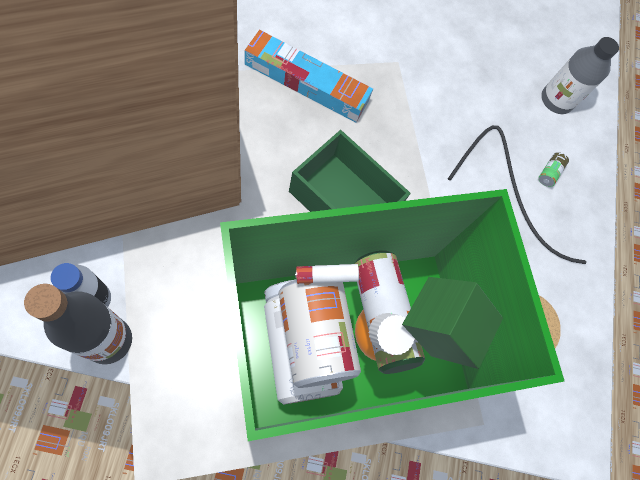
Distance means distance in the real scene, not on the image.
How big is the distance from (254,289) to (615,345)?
1.206 metres

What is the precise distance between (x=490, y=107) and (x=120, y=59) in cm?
63.1

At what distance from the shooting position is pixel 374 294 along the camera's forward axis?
610mm

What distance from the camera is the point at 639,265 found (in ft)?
5.188

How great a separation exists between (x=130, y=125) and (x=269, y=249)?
0.643 ft

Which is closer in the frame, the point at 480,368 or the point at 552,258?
the point at 480,368

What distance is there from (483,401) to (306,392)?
0.847 feet

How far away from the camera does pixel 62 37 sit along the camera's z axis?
1.229 ft

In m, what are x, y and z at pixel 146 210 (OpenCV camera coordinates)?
(-0.218, -0.037, 0.679)

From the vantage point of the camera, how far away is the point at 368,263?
0.624 metres

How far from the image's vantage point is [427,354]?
2.376 ft

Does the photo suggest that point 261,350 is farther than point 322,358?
Yes

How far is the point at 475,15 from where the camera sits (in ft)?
3.048

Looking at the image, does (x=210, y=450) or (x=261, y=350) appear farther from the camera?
(x=261, y=350)

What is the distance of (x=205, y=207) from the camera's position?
73.0cm

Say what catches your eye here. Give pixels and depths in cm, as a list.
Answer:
- battery [327, 273]: 56.2 cm

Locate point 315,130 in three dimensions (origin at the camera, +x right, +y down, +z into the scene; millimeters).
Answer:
(-7, -165, 816)

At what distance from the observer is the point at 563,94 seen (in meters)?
0.844
